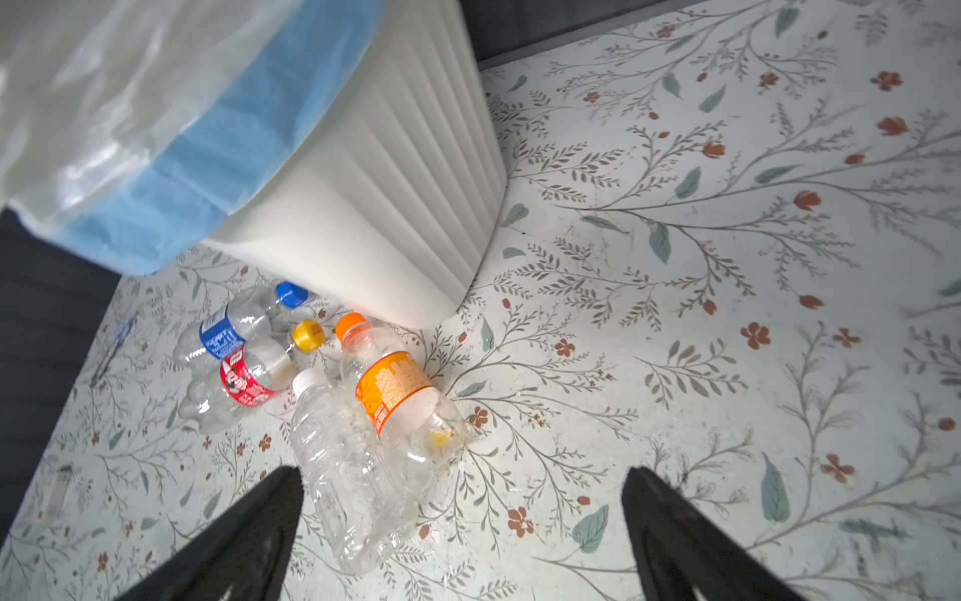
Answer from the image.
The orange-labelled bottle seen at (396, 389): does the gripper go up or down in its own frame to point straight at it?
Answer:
Move down.
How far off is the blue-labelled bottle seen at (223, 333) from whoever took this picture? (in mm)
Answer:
I'd estimate 365 mm.
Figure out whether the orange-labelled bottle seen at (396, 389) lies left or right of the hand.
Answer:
Left, judging by the image.
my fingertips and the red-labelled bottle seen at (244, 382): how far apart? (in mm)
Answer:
319 mm in a straight line.
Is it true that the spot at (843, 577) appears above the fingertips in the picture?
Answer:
No.
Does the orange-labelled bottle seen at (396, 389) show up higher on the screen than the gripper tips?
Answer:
Yes.
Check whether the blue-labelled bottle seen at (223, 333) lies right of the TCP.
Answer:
no
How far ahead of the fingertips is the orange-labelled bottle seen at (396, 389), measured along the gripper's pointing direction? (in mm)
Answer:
Approximately 139 mm.
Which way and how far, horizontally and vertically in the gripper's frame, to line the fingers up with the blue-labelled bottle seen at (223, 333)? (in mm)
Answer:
Move the gripper 256 mm to the left and 114 mm down.
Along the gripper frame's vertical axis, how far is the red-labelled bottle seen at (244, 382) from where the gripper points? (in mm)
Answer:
The TCP, moving up or down in the end effector's frame to center on the red-labelled bottle seen at (244, 382), needs to go 134 mm down.
